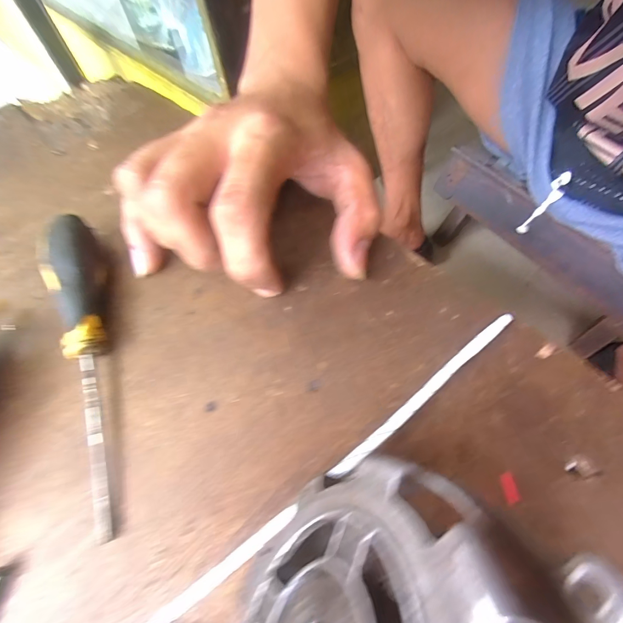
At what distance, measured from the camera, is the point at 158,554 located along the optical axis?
0.355ft

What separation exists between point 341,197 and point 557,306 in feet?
2.322

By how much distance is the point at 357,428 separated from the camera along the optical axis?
0.408 feet

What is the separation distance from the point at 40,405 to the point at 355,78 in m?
0.678

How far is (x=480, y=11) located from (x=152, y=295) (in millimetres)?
505

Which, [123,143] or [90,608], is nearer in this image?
[90,608]

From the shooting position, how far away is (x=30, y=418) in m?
0.132

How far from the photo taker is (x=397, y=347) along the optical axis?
139 mm

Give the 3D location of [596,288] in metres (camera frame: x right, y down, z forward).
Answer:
(0.391, -0.032, 0.442)

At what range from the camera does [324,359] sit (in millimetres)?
138

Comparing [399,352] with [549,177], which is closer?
[399,352]

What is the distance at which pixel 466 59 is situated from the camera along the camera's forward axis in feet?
1.367

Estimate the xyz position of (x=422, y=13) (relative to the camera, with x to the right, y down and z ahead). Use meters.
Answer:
(0.134, -0.359, 0.388)

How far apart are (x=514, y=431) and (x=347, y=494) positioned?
0.081 meters

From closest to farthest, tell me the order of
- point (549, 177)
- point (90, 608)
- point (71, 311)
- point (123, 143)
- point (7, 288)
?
point (90, 608)
point (71, 311)
point (7, 288)
point (123, 143)
point (549, 177)

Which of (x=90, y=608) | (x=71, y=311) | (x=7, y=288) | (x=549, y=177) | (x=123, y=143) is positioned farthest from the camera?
(x=549, y=177)

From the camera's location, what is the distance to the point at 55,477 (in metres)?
0.121

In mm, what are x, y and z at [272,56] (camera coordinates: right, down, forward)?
(-23, -151, 191)

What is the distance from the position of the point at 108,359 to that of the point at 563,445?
18.5 centimetres

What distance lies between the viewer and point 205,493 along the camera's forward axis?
0.116 metres

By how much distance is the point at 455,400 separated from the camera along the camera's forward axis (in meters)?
0.127

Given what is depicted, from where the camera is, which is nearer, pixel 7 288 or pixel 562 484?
pixel 562 484

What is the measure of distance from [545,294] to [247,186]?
2.474 feet
